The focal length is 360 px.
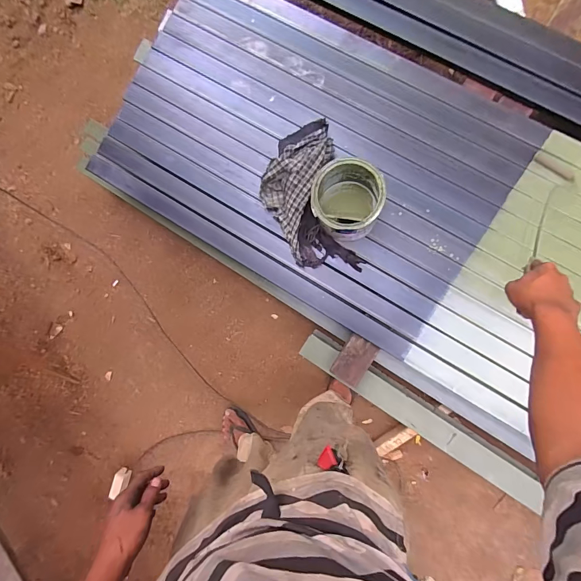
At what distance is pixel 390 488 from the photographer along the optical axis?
535 millimetres

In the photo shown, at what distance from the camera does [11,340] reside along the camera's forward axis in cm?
149.2

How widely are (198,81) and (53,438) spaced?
1489mm

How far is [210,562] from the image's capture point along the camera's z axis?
361mm

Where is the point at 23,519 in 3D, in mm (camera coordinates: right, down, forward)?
(-1087, 931, 1455)

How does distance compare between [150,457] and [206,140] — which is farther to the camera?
[150,457]

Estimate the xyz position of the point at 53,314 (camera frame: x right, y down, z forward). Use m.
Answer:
(-0.970, 0.100, 1.462)

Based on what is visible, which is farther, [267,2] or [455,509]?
[455,509]

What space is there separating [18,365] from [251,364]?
996mm

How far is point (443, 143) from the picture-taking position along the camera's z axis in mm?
1026

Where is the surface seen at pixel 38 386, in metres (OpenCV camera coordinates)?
(-1.033, 0.395, 1.468)

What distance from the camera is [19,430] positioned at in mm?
1505

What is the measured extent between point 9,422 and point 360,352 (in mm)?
1517

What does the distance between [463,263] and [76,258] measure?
1.432 m

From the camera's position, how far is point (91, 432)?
143.7 centimetres

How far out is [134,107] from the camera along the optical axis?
44.05 inches

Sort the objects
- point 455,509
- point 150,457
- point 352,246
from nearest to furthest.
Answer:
1. point 352,246
2. point 455,509
3. point 150,457

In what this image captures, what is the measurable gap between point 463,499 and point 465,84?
1.316m

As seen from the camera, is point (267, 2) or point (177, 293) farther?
point (177, 293)

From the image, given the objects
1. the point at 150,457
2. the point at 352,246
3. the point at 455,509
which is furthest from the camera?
the point at 150,457

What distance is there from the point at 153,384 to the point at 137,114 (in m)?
0.950

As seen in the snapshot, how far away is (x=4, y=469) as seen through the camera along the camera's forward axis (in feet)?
4.883

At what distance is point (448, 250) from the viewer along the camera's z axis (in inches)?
38.01
